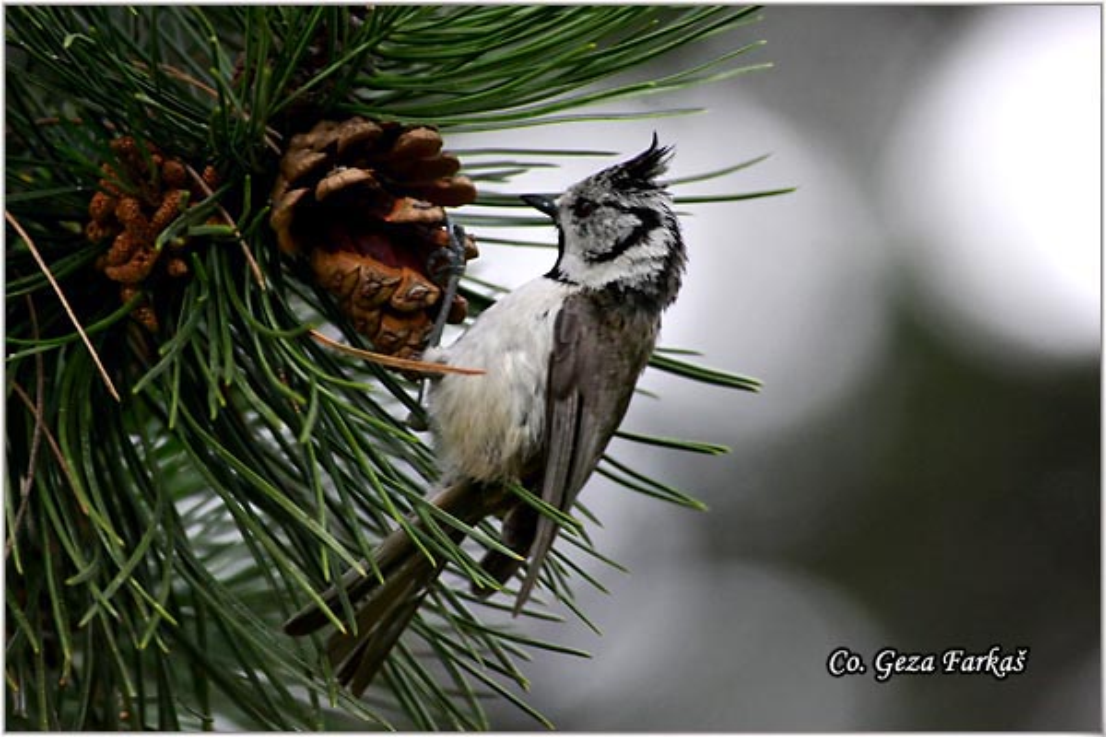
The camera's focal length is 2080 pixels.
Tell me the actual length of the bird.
roughly 12.8 cm
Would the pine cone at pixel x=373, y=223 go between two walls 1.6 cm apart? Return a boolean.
false
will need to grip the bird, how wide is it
roughly 4.0 cm
